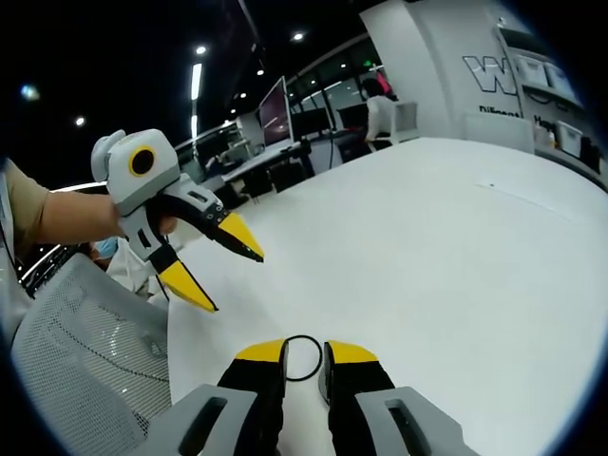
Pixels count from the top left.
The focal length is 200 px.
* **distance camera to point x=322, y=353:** 14cm
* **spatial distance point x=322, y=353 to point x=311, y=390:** 3cm
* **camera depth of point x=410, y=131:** 148cm
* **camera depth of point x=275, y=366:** 8cm
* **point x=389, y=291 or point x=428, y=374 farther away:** point x=389, y=291
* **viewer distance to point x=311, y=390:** 12cm
